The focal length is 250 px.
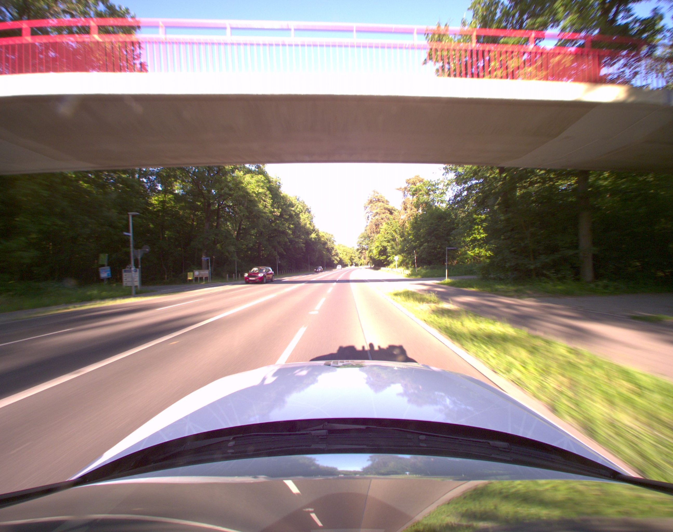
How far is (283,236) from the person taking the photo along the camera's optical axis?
160 ft

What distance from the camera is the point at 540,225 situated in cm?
1308

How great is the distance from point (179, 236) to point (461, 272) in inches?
1516

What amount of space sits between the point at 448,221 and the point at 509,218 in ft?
81.6

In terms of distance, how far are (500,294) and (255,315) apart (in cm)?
1096

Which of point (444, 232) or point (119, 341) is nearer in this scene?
point (119, 341)

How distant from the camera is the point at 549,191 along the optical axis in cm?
1533

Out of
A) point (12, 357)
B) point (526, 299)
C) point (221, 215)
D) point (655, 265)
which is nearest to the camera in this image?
point (12, 357)

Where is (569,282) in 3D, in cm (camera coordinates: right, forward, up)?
(1085, 1199, -85)

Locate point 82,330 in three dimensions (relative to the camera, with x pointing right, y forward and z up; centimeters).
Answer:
(-635, 617, -160)

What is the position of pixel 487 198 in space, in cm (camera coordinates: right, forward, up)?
(905, 1555, 400)

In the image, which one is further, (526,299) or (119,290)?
(119,290)

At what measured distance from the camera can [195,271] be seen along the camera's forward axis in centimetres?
2848

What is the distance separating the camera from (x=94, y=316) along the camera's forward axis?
8203mm

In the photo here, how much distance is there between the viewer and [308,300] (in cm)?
1153

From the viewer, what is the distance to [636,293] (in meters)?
10.4

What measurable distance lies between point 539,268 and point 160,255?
131 feet

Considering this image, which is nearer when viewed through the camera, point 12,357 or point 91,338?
point 12,357

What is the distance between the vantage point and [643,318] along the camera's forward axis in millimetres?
6226

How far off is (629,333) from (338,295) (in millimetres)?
10085

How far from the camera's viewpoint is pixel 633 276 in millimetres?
12063

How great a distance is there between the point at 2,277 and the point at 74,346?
45.9ft

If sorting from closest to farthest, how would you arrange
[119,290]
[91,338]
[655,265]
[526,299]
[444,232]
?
[91,338] < [526,299] < [655,265] < [119,290] < [444,232]
